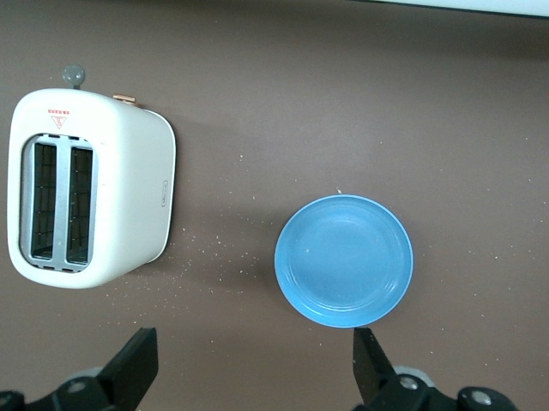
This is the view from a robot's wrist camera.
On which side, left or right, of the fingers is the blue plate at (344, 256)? right
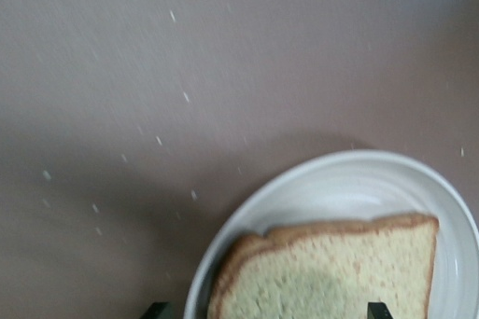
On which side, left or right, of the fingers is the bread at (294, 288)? right
